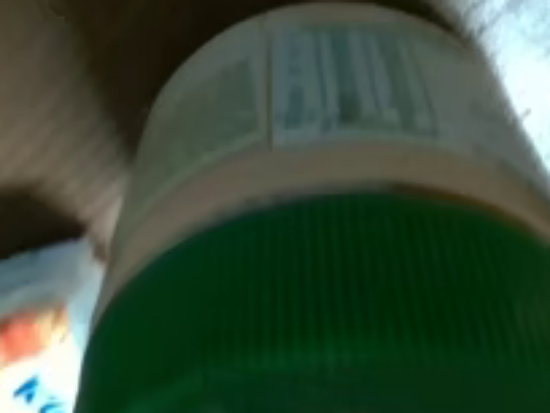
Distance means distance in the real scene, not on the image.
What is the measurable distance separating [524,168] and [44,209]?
95 mm

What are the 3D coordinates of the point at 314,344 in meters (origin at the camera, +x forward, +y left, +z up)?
(0.079, -0.003, -0.012)

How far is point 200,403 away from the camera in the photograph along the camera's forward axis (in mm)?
81

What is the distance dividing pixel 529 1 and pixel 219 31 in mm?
51

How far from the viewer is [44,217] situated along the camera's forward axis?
17.0 centimetres

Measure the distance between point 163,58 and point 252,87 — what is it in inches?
1.43

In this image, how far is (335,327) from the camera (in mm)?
80

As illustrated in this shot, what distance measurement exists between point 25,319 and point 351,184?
82mm

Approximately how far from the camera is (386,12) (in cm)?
14.1

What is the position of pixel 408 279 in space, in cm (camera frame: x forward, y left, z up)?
(8.4, -1.2, -0.7)

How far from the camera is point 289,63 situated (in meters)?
0.124

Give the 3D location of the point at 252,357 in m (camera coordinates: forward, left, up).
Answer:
(0.080, 0.002, -0.013)

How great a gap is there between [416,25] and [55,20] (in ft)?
0.199

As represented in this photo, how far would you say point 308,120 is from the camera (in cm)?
10.9

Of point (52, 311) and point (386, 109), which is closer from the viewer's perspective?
point (386, 109)

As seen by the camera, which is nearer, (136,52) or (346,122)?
(346,122)

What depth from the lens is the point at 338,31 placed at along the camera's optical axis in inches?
5.19

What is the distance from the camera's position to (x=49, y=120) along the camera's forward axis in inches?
6.20

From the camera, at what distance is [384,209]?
0.092 metres
